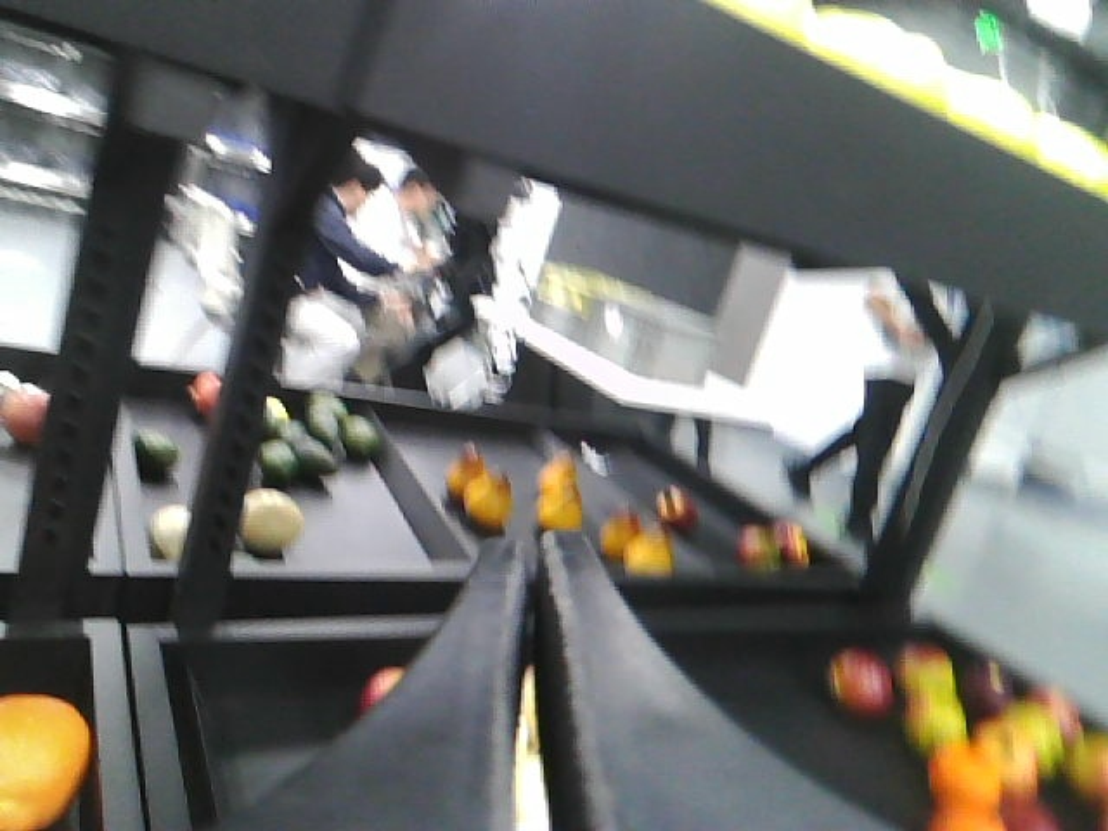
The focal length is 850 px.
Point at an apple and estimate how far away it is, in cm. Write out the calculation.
Pixel: (859, 679)
Opposite edges: (830, 682), (892, 682)
Span in pixels = 892 - 830 = 62 px
Actual span ≈ 7.7 cm
Distance from the camera = focal length × actual span / span in pixels = 850 × 7.7 / 62 = 105.6 cm
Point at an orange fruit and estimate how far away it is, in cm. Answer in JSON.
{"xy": [963, 774], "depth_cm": 96.7}
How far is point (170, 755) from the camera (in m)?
0.644
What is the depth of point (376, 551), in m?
1.193
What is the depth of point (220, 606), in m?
0.824
